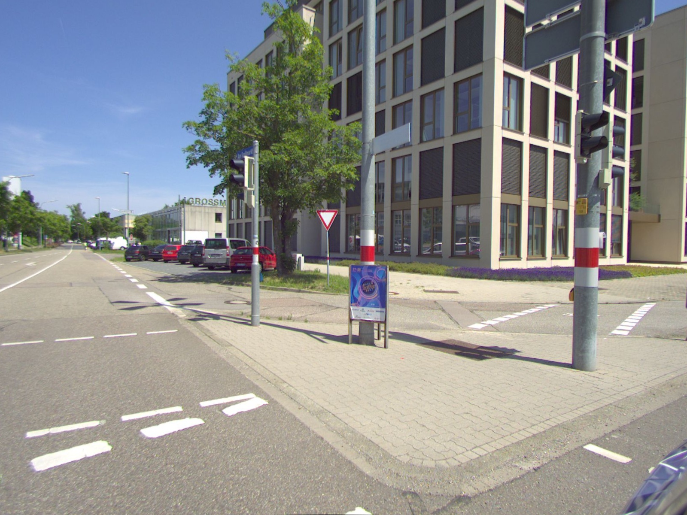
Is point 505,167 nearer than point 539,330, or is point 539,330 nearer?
point 539,330

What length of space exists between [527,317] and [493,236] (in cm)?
1402

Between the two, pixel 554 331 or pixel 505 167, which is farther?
pixel 505 167

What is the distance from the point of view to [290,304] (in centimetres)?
1169

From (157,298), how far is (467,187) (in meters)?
18.4

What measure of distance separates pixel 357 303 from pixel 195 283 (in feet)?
40.8

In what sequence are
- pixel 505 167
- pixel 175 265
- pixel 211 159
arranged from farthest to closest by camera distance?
pixel 175 265 > pixel 505 167 > pixel 211 159

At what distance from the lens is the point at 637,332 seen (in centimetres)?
845

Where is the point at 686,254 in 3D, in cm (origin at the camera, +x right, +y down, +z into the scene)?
(3154, -31, 4026)

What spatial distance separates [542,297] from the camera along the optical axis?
1483 centimetres

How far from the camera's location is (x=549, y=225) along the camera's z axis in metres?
26.5

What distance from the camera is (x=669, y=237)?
41.2 m

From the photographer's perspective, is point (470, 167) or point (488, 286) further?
point (470, 167)

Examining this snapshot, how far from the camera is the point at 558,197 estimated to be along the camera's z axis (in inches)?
1068

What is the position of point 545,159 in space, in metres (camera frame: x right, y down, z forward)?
(12.37, -5.76, 26.39)

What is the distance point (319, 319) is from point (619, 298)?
11.8 metres

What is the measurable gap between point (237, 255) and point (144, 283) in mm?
6220

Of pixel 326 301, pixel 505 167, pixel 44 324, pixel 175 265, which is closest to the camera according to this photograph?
pixel 44 324

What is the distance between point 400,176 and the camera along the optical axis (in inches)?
1173

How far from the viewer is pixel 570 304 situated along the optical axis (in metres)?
13.2

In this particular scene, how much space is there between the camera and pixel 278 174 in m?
19.7

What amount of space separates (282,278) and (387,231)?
14.1 m

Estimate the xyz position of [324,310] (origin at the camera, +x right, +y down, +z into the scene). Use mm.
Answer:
(-479, 1261, 10540)
